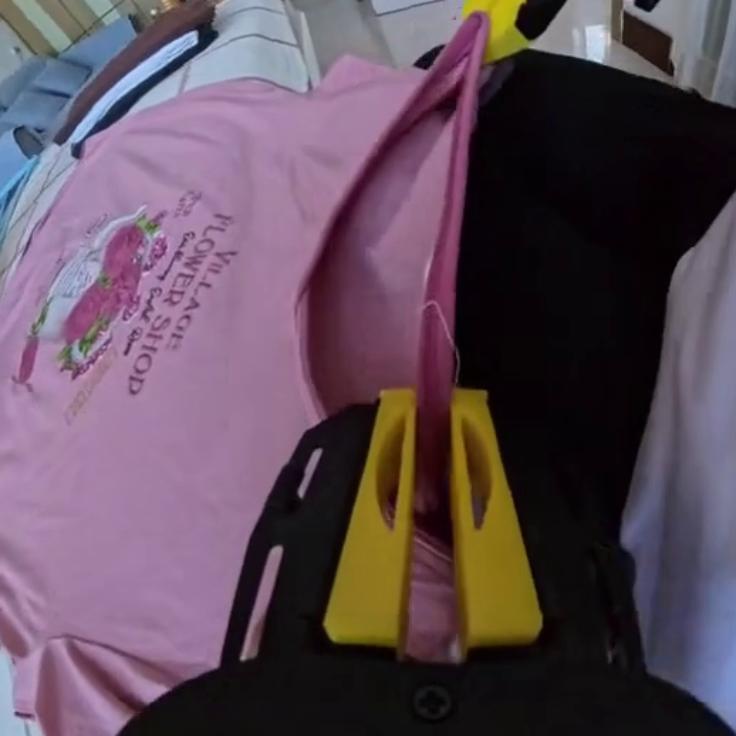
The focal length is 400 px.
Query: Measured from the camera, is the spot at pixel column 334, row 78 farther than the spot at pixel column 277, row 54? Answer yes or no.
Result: no
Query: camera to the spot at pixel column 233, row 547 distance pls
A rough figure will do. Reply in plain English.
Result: The distance between the camera and the spot at pixel column 233, row 547 comes out to 18 centimetres.
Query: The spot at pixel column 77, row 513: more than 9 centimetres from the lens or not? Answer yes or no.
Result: yes
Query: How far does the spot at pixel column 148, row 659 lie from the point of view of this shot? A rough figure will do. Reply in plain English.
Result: The depth at the spot at pixel column 148, row 659 is 16 centimetres.
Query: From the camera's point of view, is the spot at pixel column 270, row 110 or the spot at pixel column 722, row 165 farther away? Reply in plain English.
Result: In terms of distance to the camera, between the spot at pixel column 722, row 165 and the spot at pixel column 270, row 110 the larger belongs to the spot at pixel column 270, row 110.
